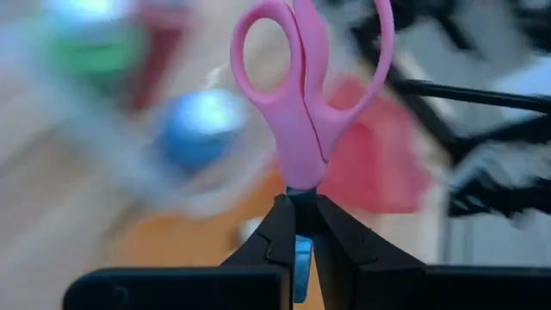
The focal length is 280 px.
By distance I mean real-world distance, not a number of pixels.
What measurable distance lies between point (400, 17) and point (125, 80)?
0.490 meters

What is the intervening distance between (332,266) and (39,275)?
0.253 metres

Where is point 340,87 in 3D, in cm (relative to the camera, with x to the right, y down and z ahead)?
(10.5, -11.8, 46.8)

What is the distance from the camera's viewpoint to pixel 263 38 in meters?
0.427

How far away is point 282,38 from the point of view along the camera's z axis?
17.80 inches

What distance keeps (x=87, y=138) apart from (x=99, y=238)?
0.093 m

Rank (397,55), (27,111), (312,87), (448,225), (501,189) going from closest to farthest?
1. (312,87)
2. (27,111)
3. (448,225)
4. (397,55)
5. (501,189)

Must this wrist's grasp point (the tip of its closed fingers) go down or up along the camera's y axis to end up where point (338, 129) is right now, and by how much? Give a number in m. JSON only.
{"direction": "up", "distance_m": 0.028}

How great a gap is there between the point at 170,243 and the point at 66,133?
0.458 ft

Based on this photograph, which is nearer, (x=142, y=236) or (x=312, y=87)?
(x=312, y=87)

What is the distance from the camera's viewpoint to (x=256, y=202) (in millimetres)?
338

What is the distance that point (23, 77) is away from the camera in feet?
0.806

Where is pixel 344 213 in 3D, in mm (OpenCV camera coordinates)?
(21, 18, 88)

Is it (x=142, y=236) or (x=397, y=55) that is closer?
(x=142, y=236)

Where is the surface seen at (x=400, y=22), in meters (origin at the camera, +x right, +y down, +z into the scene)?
(0.235, -0.258, 0.529)

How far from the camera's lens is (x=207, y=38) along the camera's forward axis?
36.8cm

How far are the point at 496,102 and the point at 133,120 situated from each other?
657 millimetres

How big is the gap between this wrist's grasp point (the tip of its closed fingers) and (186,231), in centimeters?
21.1

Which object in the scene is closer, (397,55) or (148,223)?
(148,223)

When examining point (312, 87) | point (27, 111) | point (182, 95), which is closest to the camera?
point (312, 87)

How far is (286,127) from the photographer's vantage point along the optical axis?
9.4 cm

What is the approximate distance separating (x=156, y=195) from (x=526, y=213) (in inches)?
34.73

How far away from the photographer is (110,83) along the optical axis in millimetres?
280

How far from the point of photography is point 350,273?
61mm

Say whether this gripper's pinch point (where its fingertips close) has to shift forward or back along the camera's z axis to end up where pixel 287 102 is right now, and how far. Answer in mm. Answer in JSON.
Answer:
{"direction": "back", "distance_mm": 18}

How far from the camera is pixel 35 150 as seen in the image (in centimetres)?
23.6

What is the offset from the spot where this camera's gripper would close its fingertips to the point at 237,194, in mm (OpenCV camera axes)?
(-58, 24, 218)
